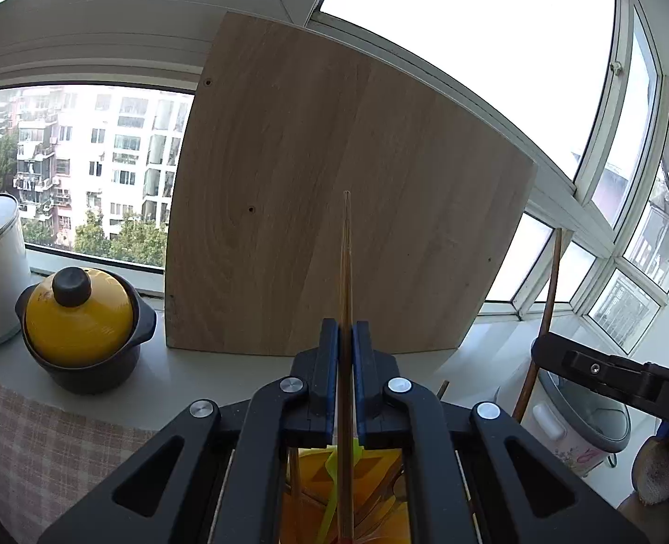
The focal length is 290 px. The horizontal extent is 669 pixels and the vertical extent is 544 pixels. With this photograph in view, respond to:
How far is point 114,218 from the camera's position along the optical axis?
348 millimetres

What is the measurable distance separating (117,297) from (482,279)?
1.876 feet

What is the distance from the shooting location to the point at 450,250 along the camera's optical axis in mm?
423

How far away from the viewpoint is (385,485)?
0.18 meters

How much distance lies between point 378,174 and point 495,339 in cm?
57.2

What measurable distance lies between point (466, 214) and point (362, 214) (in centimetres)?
17.9

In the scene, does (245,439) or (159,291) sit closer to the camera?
(245,439)

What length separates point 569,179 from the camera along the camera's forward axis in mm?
604

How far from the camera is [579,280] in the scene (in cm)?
105.1

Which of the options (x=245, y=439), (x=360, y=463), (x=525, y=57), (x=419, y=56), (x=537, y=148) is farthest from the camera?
(x=537, y=148)

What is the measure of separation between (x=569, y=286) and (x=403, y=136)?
4.237 ft

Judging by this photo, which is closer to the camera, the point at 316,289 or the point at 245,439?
the point at 245,439

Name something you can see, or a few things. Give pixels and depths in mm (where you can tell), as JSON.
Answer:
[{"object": "cloth", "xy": [28, 451]}, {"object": "board", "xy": [337, 191], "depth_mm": 318}, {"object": "pot", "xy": [84, 334]}]

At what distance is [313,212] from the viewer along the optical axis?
1.051 feet

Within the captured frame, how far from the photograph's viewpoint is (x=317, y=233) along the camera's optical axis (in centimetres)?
33.4

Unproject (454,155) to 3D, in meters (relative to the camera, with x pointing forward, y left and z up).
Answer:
(0.345, -0.163, 0.157)

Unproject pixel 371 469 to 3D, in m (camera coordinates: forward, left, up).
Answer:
(0.202, -0.030, -0.168)

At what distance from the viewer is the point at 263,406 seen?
71 mm
